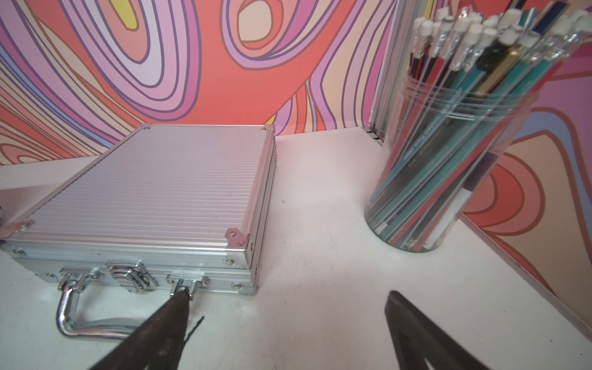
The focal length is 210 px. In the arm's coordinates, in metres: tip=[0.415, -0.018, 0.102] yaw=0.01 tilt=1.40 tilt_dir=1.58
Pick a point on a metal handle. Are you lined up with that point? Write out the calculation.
Metal handle: pixel (69, 314)
Where the gripper would land if it went straight down: below the picture
Error right in the picture ≈ -0.179 m
Error up in the picture ≈ 0.029 m
Picture right, in the arm's axes = (cos(yaw), sin(yaw)) = (cos(0.01), sin(0.01)) = (1.000, 0.010)
Picture up, in the arm's axes = (-sin(yaw), cos(yaw)) = (-0.010, 1.000)
Move = error right · picture right + error up · picture up = -0.179 · (1.000, 0.010) + 0.029 · (-0.010, 1.000) = (-0.179, 0.027) m
Target = tip + move = (0.415, -0.018) + (-0.179, 0.027) = (0.236, 0.009) m
Length of the move = √((-0.179)² + 0.027²) = 0.181 m
Lined up (within 0.02 m)? 0.181 ≥ 0.02, so no
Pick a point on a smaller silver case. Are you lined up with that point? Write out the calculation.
Smaller silver case: pixel (154, 188)
Where the gripper would land if it went straight down: below the picture
Error right in the picture ≈ -0.138 m
Error up in the picture ≈ 0.120 m
Picture right, in the arm's axes = (cos(yaw), sin(yaw)) = (cos(0.01), sin(0.01)) = (1.000, 0.010)
Picture up, in the arm's axes = (-sin(yaw), cos(yaw)) = (-0.010, 1.000)
Move = error right · picture right + error up · picture up = -0.138 · (1.000, 0.010) + 0.120 · (-0.010, 1.000) = (-0.139, 0.119) m
Target = tip + move = (0.415, -0.018) + (-0.139, 0.119) = (0.276, 0.101) m
Length of the move = √((-0.139)² + 0.119²) = 0.183 m
Lined up (within 0.02 m)? 0.183 ≥ 0.02, so no
